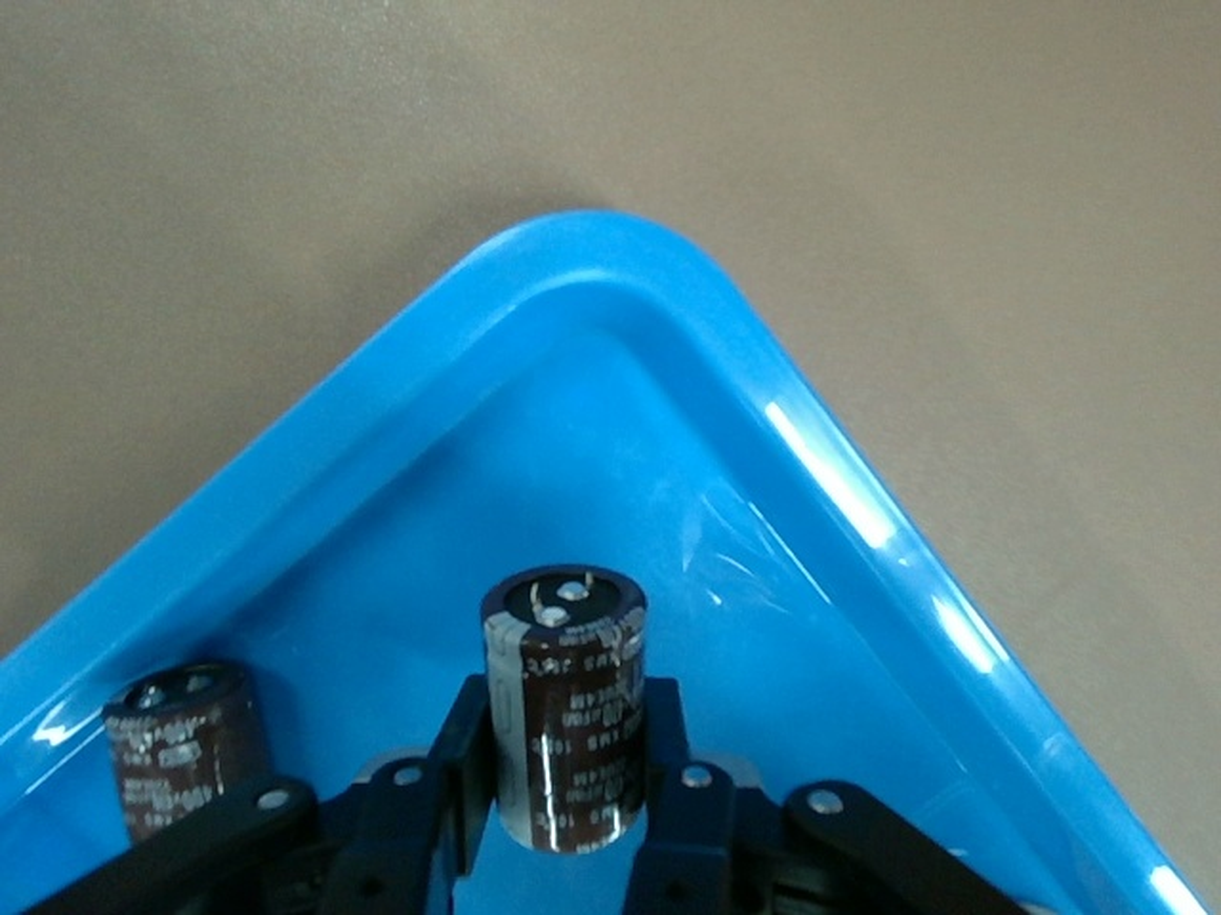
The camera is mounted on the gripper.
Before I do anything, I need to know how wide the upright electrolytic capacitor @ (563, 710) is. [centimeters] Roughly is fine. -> 3 centimeters
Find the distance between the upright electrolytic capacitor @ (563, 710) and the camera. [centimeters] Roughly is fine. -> 13 centimeters
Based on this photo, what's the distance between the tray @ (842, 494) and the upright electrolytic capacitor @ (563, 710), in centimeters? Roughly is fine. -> 7 centimeters
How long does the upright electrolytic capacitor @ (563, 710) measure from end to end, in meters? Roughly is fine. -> 0.05 meters
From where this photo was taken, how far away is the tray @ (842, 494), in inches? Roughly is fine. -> 6 inches
